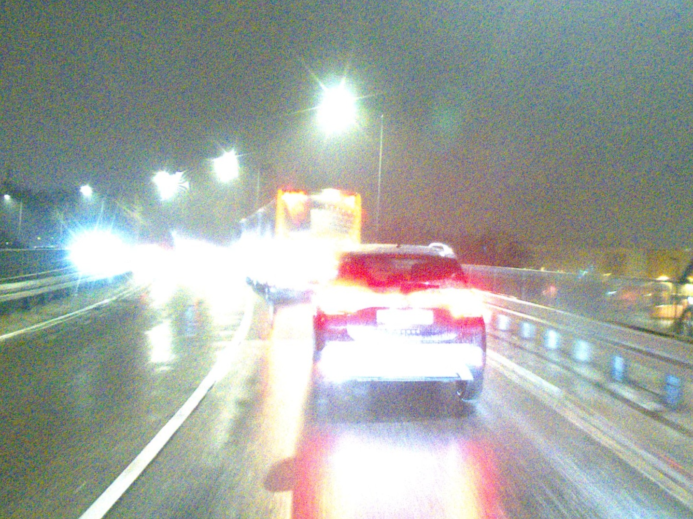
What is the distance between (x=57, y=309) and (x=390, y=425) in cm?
1323

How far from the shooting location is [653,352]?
24.0 feet

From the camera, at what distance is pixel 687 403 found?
723 centimetres

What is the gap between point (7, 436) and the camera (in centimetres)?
654

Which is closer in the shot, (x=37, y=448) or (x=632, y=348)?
(x=37, y=448)

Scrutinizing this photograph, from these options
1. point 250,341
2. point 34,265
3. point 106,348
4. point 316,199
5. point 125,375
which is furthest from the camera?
point 34,265

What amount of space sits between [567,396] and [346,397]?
2.64m

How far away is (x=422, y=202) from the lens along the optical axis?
22.8ft

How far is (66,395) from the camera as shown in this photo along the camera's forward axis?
27.4 feet

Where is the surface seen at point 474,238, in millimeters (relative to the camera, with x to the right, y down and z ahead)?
(1157, -183, 6993)

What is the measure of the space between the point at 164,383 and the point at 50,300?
1051 cm

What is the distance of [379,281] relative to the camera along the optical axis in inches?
272

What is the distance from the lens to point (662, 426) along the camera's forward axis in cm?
659

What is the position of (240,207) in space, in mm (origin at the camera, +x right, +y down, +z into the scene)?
(-10277, -4801, 76258)

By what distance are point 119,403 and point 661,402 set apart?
526 centimetres

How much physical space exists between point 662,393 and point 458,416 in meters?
2.40

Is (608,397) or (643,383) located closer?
(608,397)

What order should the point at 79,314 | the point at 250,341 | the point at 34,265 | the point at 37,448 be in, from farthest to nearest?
the point at 34,265
the point at 79,314
the point at 250,341
the point at 37,448

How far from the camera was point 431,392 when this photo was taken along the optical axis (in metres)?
6.86

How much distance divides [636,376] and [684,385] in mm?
1742

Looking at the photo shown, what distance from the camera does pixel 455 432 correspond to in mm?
6668

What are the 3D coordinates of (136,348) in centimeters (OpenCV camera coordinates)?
(-324, 130, 1229)

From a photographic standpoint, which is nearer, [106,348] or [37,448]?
[37,448]
